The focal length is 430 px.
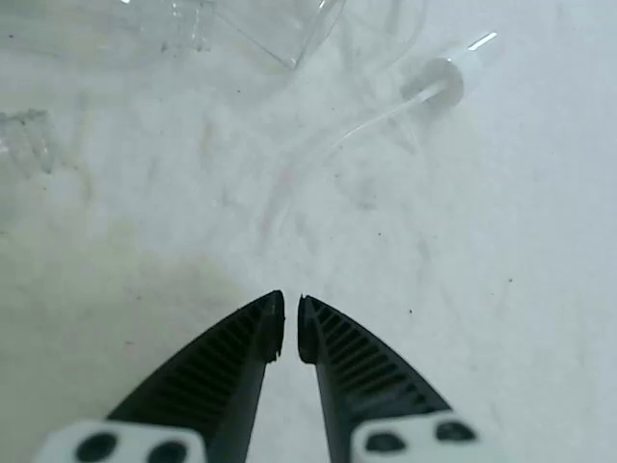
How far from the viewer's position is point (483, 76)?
212mm

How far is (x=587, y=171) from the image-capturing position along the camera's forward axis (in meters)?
0.218

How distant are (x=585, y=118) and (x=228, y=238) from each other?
0.639ft

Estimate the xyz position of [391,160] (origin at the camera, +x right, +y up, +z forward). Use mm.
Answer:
(33, 31, 190)

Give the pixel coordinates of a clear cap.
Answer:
[447, 83]

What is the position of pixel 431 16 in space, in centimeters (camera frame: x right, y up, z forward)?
(5.7, 10.6, 21.6)

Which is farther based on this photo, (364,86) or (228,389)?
(364,86)

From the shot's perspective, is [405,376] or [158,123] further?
[158,123]

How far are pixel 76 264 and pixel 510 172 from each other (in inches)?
7.24

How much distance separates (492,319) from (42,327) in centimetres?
16.6

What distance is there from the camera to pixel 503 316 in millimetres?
184

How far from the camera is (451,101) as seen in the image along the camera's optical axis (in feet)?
0.666

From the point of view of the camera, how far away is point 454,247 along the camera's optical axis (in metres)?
0.187

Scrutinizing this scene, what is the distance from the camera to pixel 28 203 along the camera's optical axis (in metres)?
0.145

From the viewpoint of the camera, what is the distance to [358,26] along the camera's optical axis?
7.90 inches

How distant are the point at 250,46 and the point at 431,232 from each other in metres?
0.110

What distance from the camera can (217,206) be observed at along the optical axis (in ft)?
0.534
